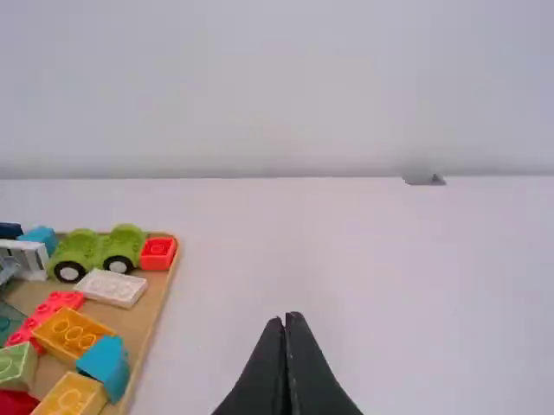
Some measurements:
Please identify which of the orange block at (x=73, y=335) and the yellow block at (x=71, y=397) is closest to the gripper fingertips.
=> the yellow block
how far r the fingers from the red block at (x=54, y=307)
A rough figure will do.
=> 31 centimeters
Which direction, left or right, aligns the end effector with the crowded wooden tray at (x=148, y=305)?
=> left
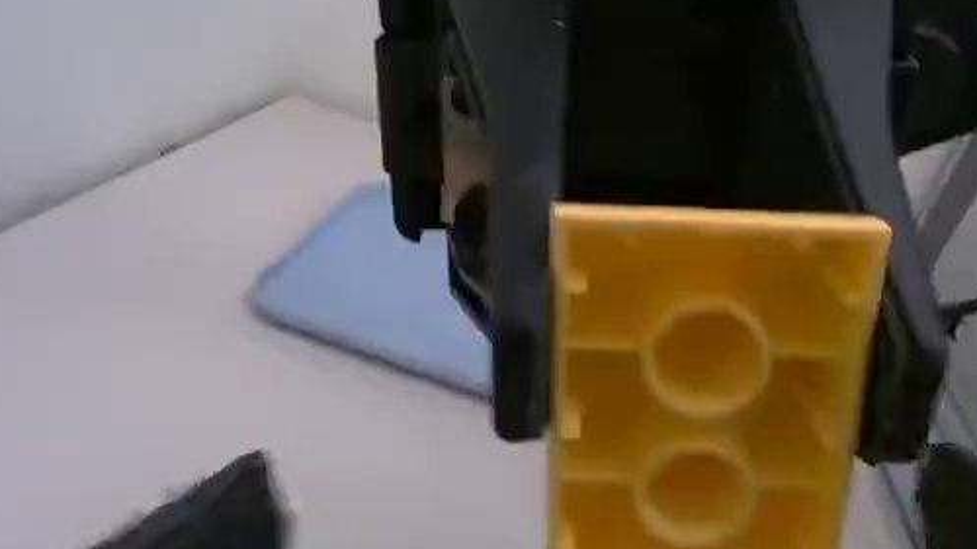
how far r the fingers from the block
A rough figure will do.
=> 3 centimeters
